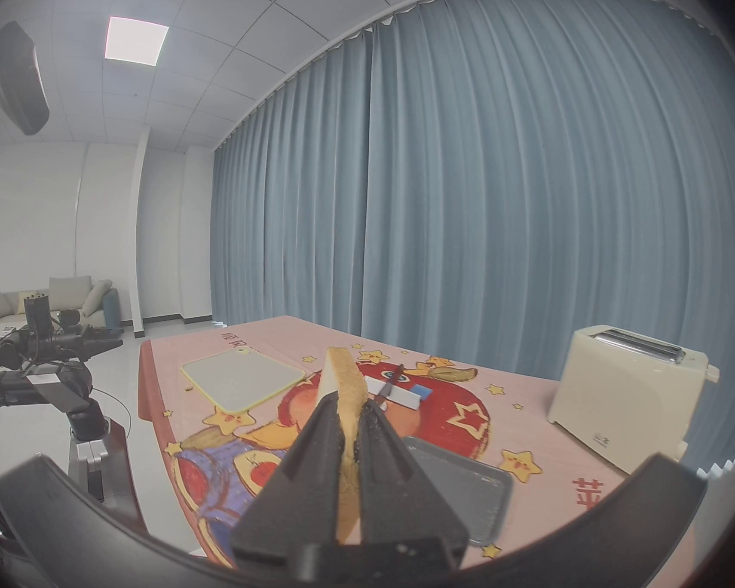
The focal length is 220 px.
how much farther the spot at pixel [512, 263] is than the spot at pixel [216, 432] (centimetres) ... 58.8
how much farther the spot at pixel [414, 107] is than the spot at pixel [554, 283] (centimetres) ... 22.0
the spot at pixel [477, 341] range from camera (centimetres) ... 96.4
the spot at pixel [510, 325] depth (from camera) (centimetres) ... 87.3
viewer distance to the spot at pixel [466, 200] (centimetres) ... 92.8
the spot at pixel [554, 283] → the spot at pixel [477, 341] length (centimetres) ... 41.6
